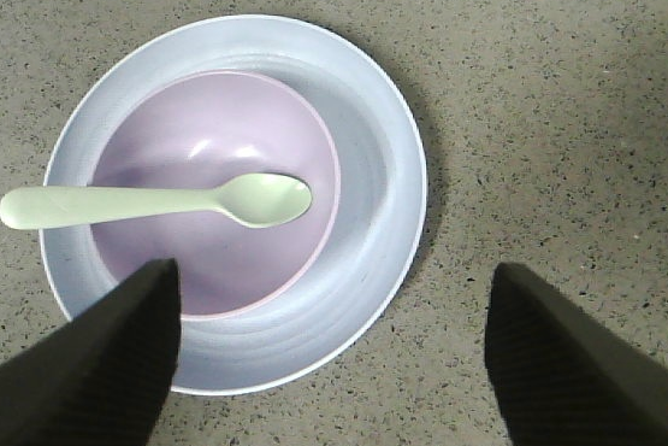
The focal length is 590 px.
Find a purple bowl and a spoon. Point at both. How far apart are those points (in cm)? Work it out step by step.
Purple bowl: pixel (219, 125), depth: about 35.4 cm
Spoon: pixel (259, 199), depth: about 33.7 cm
Difference in the image plane: about 5.0 cm
Depth difference = 35.4 - 33.7 = 1.7 cm
Distance = sqrt(difference in the image plane^2 + depth difference^2) = sqrt(5.0^2 + 1.7^2) = 5.3 cm
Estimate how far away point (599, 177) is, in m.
0.338
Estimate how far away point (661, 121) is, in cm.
34.7
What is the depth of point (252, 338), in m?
0.312
